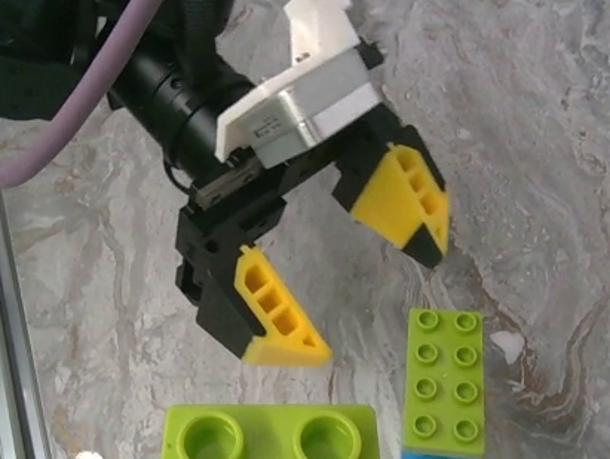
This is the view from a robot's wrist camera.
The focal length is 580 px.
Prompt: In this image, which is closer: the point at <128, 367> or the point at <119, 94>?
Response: the point at <119, 94>

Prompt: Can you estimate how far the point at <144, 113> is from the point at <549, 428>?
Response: 282 mm

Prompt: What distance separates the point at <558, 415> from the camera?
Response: 334 mm

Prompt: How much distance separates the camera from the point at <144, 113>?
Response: 294 mm

